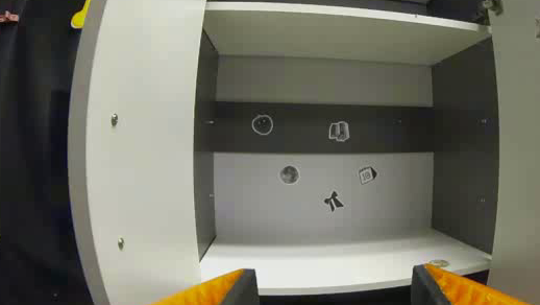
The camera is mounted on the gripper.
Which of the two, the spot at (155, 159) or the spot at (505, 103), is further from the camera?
It would be the spot at (505, 103).
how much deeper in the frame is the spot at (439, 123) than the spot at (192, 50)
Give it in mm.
265 millimeters more distance.
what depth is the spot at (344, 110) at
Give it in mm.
715 millimeters, roughly.
